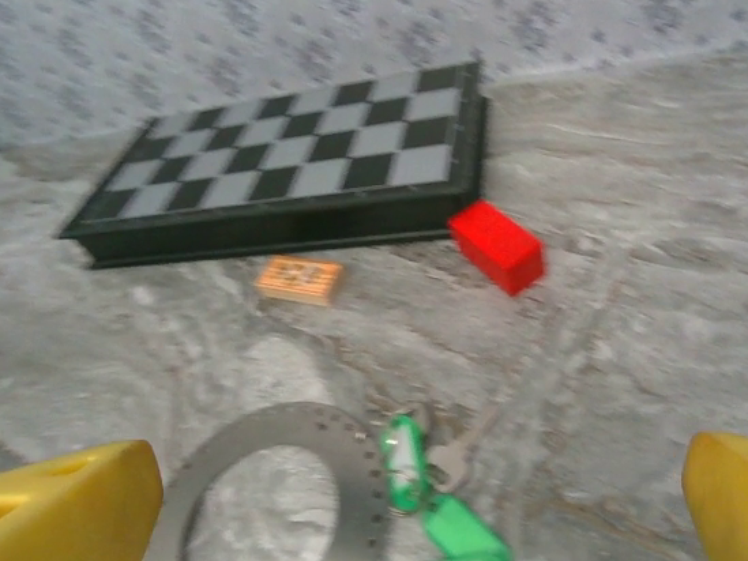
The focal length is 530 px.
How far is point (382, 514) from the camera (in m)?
0.26
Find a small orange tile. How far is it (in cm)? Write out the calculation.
Location: (292, 278)
Opposite edges: (296, 300), (302, 259)
Apparent span = √((302 - 296)² + (300 - 259)²) = 41 px
Real span ≈ 3.1 cm
Distance from the camera = focal length · real span / apparent span = 530 · 3.1 / 41 = 40.1 cm
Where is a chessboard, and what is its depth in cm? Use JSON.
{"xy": [367, 162], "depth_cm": 40.1}
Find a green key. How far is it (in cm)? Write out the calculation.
Location: (403, 435)
Opposite edges: (399, 414), (409, 512)
Apparent span = √((409 - 399)² + (512 - 414)²) = 99 px
Real span ≈ 4.9 cm
Distance from the camera = focal length · real span / apparent span = 530 · 4.9 / 99 = 26.2 cm
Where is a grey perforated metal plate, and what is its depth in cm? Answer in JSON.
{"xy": [315, 428], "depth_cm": 30.5}
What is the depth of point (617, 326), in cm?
30.0
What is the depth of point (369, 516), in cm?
26.3
